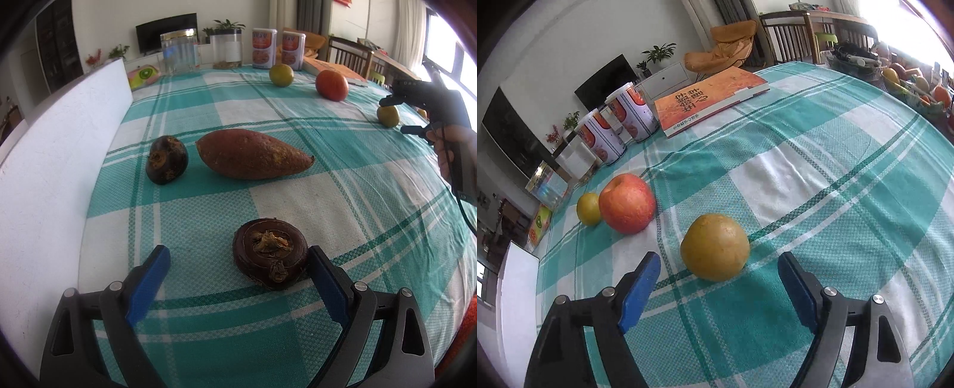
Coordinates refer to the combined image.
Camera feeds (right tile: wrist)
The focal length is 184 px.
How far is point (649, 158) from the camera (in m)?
0.28
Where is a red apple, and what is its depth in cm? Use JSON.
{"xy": [627, 207], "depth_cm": 16.8}
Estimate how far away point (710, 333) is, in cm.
11.5
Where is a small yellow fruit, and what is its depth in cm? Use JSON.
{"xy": [588, 209], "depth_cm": 21.8}
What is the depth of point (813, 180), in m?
0.15
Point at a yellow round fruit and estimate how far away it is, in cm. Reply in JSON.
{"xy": [715, 247], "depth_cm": 11.1}
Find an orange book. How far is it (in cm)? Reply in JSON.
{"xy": [710, 95], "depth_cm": 28.7}
